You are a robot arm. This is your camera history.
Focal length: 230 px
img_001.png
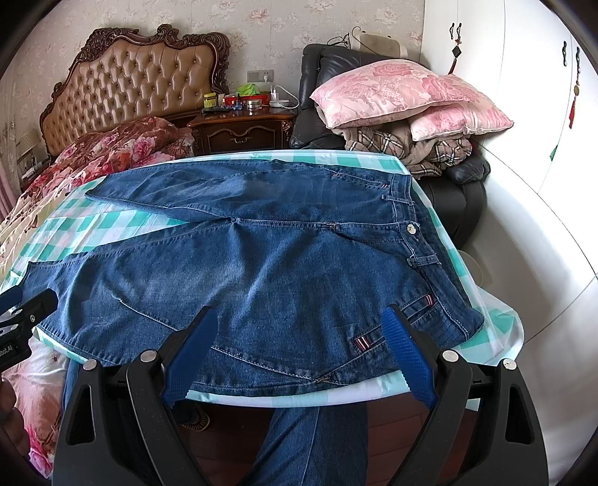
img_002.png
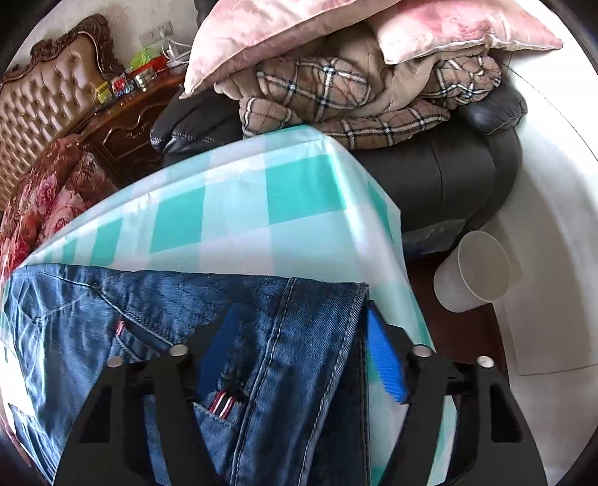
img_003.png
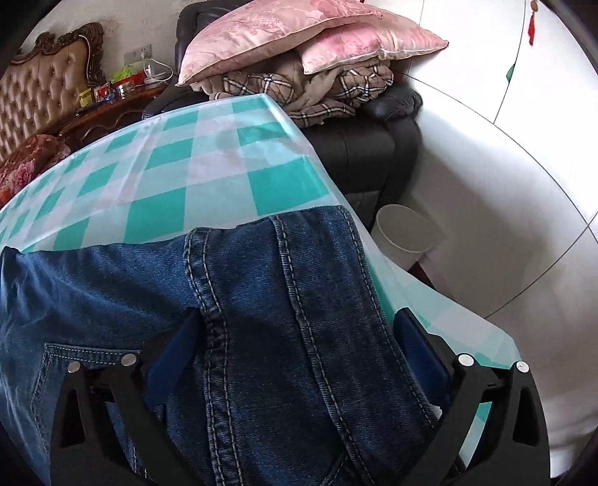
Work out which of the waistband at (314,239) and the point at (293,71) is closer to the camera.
The waistband at (314,239).

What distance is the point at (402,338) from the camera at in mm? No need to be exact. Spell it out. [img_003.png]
Eighty-nine millimetres.

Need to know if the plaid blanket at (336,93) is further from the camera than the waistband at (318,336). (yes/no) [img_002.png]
Yes.

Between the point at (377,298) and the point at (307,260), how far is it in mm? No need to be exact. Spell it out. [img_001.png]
One hundred three millimetres.

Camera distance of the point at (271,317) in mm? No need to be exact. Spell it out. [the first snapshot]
Two hundred forty-four millimetres.

